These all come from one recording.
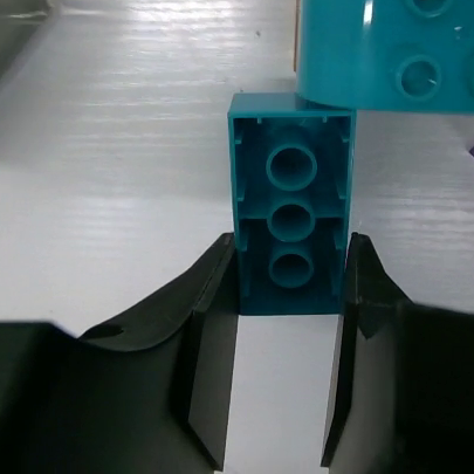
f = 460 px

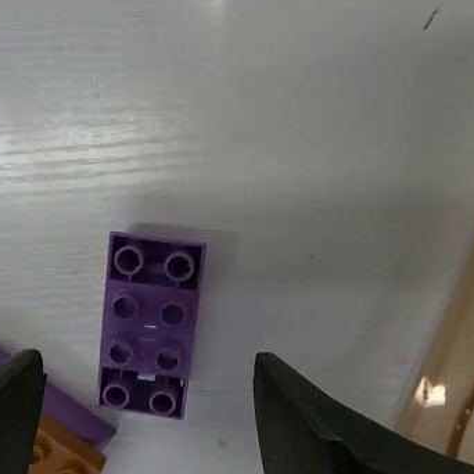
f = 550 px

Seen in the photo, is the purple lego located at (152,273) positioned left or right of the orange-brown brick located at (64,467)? right
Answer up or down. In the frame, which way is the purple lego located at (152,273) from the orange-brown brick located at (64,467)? up
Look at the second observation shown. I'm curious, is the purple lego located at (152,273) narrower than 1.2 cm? no
